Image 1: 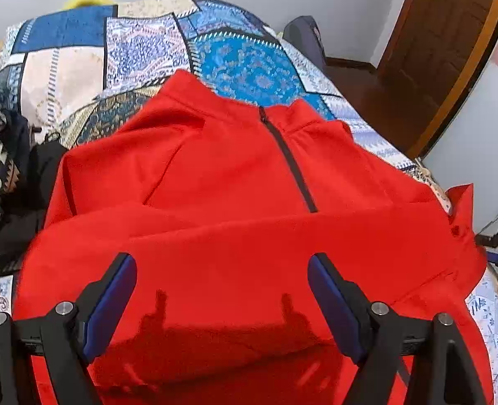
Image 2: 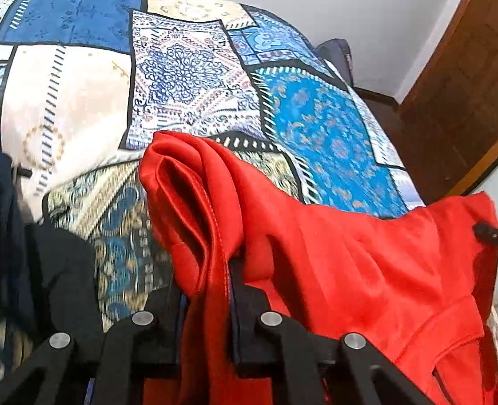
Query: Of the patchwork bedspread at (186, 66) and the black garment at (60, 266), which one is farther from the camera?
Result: The patchwork bedspread
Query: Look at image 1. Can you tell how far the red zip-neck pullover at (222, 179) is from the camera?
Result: 240 millimetres
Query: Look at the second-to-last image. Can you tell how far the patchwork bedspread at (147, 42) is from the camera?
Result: 416 millimetres
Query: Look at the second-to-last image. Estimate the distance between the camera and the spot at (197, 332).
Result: 150 millimetres
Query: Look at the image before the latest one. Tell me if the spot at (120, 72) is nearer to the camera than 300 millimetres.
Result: No
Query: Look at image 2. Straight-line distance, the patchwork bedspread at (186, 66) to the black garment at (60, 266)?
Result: 323 millimetres
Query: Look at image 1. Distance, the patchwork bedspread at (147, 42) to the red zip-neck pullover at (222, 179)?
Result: 394 millimetres
